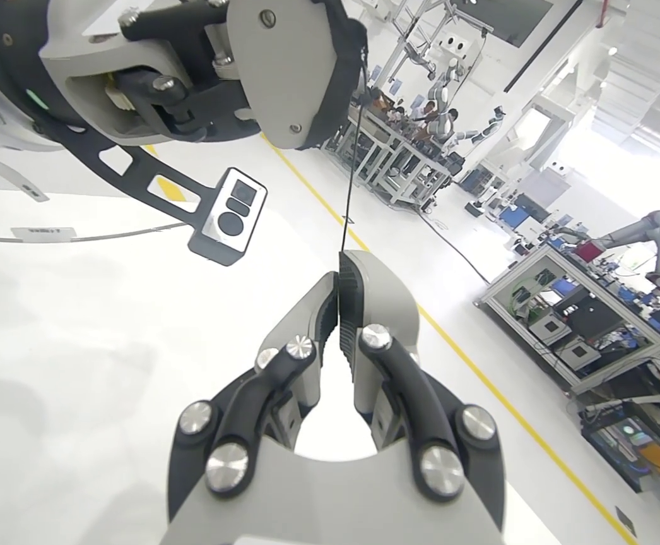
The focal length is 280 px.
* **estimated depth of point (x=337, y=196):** 322.0cm.
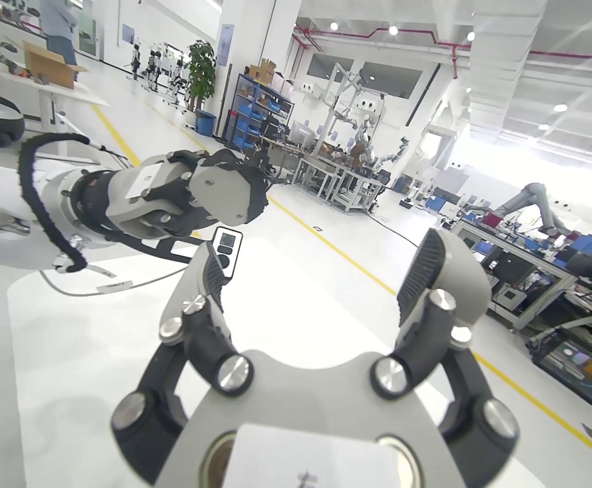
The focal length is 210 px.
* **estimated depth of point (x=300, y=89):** 604.1cm.
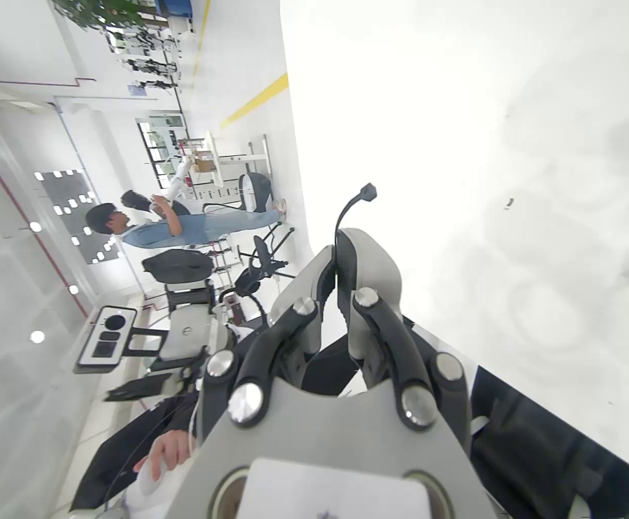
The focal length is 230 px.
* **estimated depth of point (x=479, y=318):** 26.0cm.
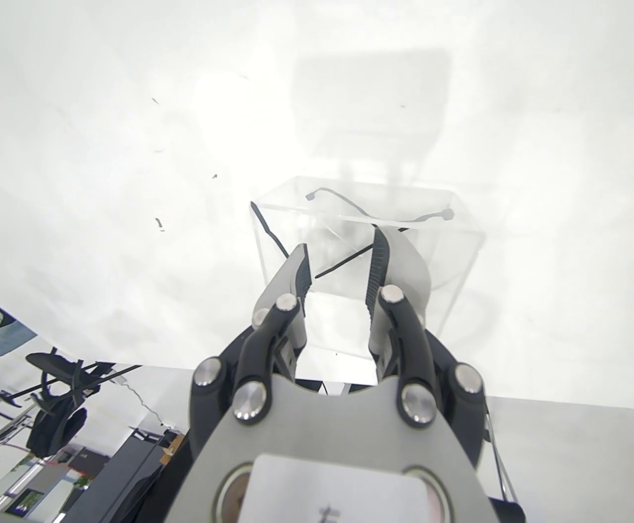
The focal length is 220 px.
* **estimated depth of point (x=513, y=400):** 119.7cm.
